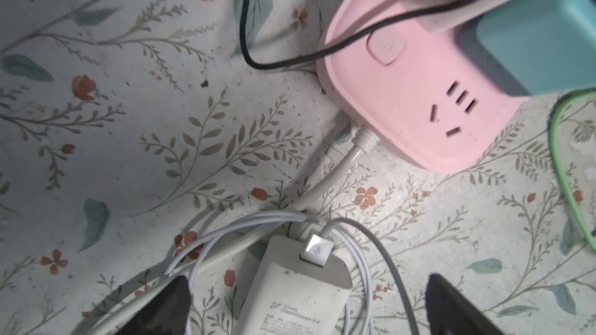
left or right of the gripper, the teal charger at [552, 28]? Answer in a sentence.
Answer:
Aligning the TCP with the teal charger at [552, 28] requires a shift to the right.
left or right of the gripper, the socket at [410, 89]? Answer in a sentence.
Answer:
Aligning the TCP with the socket at [410, 89] requires a shift to the right.
In your own frame, how far and which ways do you need to move to touch the plug at [287, 303]? In m, please. Answer in a sentence.
Answer:
Seen from the gripper's frame, the fingertips reach the plug at [287, 303] by moving 0.008 metres to the left, 0.035 metres down and 0.019 metres forward.
in my own camera frame should I move up or down so I'm pointing straight at the socket at [410, 89]
Answer in a sentence.
Answer:
For the jaws to point directly at the socket at [410, 89], the camera frame direction is up.
